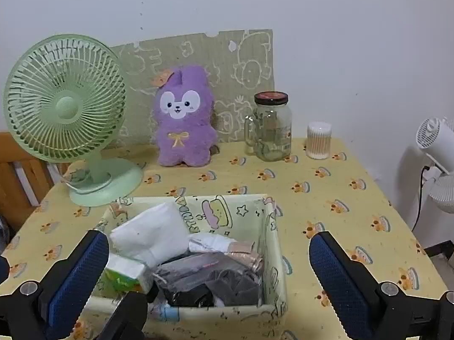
The green desk fan stays put while the purple plush rabbit is moved to it. Is that move closer to the camera or farther from the camera?
closer
In this gripper camera view, is the purple plush rabbit narrow enough to fit between fingers that open to 300mm? Answer yes or no.
yes
which way should the white cloth seen at <155, 236> move sideways to be horizontally centered in the image? one word please.
right
If someone dragged the purple plush rabbit to the white cloth seen at <155, 236>, would that drag bring the object closer to the camera or farther from it?
closer
Determine if the white cloth seen at <155, 236> sits right or left of the green desk fan in the picture.
right
From the camera's view, does the green desk fan sit to the right or to the left of the purple plush rabbit?
left
